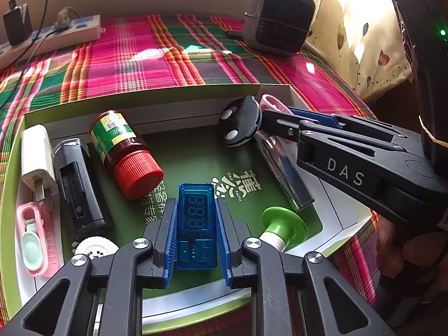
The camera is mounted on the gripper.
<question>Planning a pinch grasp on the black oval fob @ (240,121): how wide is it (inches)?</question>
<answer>1.6 in</answer>
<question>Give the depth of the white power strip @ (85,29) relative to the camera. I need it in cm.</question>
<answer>24.4 cm</answer>
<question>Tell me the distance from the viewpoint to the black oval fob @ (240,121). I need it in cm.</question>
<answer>15.5 cm</answer>
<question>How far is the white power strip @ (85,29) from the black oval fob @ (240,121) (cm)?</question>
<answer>27.8 cm</answer>
